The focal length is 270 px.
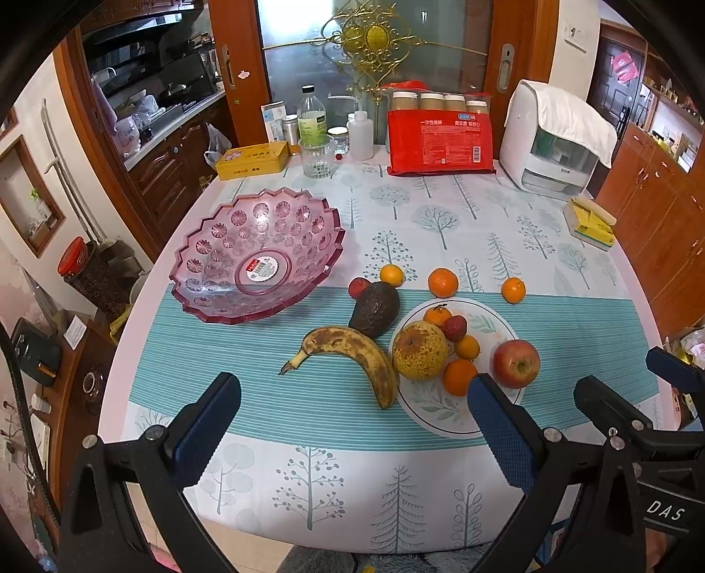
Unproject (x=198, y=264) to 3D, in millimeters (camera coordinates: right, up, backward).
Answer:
(-254, 58, -400)

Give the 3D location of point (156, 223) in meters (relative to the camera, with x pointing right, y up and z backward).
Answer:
(-1.015, 0.395, -1.111)

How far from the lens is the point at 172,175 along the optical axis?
122.2 cm

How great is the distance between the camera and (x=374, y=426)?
11.75 inches

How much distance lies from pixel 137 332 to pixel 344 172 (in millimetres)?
565

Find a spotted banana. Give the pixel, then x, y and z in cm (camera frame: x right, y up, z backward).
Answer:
(353,353), at (0.2, -6.3, -31.4)

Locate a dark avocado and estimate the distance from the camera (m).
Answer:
(375, 309), 0.333 m

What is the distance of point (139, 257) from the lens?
1151 millimetres

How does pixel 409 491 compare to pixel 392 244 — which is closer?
pixel 409 491

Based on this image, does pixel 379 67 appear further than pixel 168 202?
No

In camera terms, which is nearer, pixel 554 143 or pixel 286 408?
pixel 286 408

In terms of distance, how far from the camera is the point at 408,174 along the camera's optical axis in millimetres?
593

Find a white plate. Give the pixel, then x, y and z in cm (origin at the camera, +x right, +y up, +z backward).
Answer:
(432,410), at (10.1, -13.7, -30.5)

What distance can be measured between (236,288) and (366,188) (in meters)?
0.34

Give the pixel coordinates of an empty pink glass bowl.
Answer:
[258,258]

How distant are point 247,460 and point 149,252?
1.35 metres

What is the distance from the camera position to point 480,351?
0.34 metres

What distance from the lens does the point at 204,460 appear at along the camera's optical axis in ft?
0.24

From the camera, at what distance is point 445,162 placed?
552mm

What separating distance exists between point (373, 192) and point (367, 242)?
156mm

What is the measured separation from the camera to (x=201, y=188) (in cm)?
152.9
